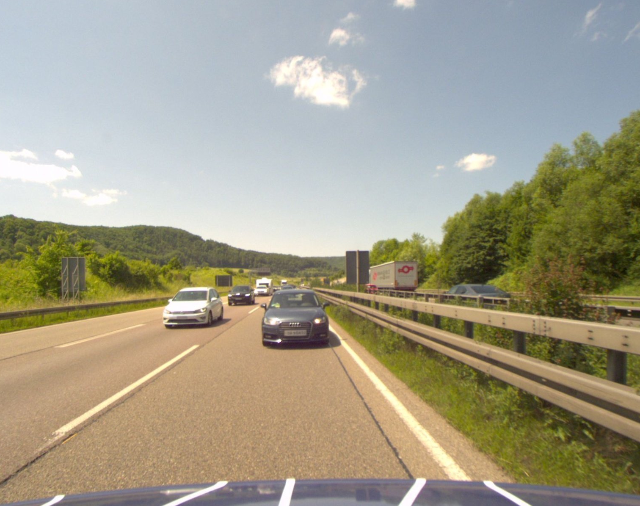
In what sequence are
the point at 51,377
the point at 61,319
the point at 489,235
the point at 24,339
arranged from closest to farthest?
the point at 51,377 < the point at 24,339 < the point at 61,319 < the point at 489,235

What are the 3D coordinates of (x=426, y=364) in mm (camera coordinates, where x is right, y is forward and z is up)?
(1824, 6745, -1966)

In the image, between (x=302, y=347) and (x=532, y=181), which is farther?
(x=532, y=181)

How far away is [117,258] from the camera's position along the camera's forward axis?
37344mm

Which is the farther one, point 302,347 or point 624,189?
point 624,189

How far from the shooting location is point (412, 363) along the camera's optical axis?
6.75m

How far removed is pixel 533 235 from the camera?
4404cm

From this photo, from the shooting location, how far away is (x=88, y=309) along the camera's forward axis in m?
20.8

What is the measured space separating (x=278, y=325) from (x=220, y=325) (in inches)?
295

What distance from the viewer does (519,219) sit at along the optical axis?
154 ft

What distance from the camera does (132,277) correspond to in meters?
39.8

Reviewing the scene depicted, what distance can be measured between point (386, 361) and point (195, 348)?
5306mm

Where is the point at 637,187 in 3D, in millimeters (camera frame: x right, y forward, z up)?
(22952, 30676, 4608)

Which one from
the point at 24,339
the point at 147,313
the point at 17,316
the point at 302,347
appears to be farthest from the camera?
the point at 147,313

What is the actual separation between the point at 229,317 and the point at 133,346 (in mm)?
9098

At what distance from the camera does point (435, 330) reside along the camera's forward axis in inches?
285

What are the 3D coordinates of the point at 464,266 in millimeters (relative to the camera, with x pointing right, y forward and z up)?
(18388, 51504, -1948)

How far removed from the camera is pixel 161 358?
8720 millimetres

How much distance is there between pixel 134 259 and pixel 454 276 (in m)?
41.5

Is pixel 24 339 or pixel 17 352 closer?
pixel 17 352

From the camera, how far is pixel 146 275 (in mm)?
44198

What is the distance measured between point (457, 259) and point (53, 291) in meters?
45.4

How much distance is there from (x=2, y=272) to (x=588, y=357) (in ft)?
121
